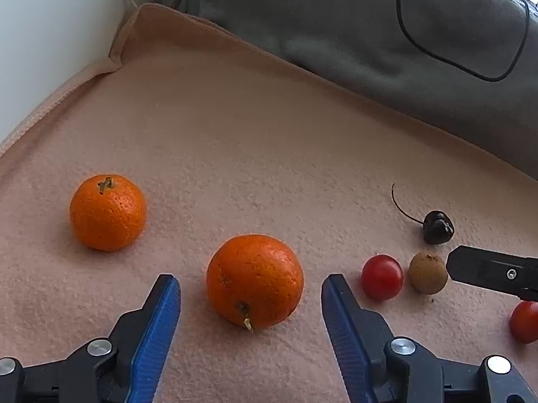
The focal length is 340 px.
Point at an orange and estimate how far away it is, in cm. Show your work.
Location: (256, 282)
Edge pixels: (208, 265), (301, 298)
Span in the image = sqrt((301 - 208)^2 + (298 - 265)^2) = 99 px
Actual span: about 4.1 cm
Distance from the camera = focal length * actual span / span in the image = 340 * 4.1 / 99 = 14.1 cm
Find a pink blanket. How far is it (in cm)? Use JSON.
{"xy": [230, 137], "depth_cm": 23.2}
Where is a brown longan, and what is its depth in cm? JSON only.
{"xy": [428, 272], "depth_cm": 18.0}
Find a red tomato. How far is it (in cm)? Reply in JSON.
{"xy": [382, 276], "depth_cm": 16.9}
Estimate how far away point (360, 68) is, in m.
0.305
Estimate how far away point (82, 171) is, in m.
0.174
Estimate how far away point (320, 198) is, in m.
0.218
